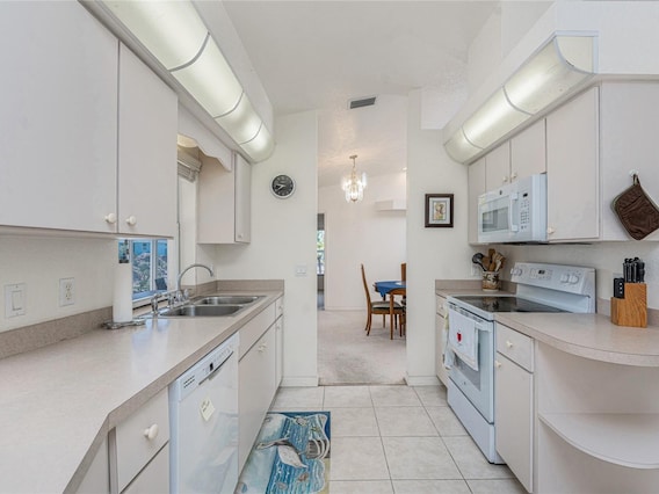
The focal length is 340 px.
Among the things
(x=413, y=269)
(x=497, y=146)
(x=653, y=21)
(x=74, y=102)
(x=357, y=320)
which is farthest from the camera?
(x=357, y=320)

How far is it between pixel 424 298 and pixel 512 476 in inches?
61.7

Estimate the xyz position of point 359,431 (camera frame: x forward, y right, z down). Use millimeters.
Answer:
(2436, 218, 1334)

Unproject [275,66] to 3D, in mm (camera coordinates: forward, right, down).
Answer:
(2606, -406, -1376)

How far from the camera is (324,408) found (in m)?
2.80

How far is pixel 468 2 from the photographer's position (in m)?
2.14

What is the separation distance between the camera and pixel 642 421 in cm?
144

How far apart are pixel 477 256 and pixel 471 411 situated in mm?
1389

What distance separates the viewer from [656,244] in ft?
4.92

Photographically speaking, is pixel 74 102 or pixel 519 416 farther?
pixel 519 416

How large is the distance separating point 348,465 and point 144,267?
6.02 feet

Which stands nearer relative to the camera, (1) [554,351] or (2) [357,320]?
(1) [554,351]

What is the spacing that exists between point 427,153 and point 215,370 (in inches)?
107

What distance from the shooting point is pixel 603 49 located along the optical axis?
1445mm

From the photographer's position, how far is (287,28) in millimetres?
2209

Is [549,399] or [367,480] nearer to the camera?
[549,399]

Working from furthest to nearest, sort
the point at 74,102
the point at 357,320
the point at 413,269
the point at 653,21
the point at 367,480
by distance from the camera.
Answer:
the point at 357,320 > the point at 413,269 > the point at 367,480 > the point at 653,21 > the point at 74,102

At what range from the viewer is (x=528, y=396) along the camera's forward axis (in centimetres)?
166

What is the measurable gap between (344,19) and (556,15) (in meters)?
1.24

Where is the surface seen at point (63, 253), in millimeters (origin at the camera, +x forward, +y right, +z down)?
(1448, -1095, 26)

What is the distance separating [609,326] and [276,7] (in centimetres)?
248

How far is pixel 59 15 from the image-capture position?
102 cm

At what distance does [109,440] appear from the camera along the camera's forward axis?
836 millimetres
